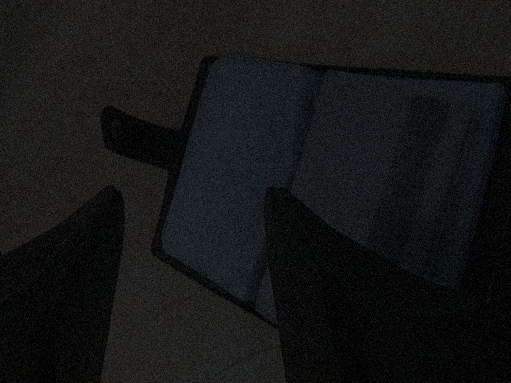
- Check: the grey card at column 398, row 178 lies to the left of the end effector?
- No.
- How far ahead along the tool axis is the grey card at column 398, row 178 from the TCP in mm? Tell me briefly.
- Around 11 millimeters forward.
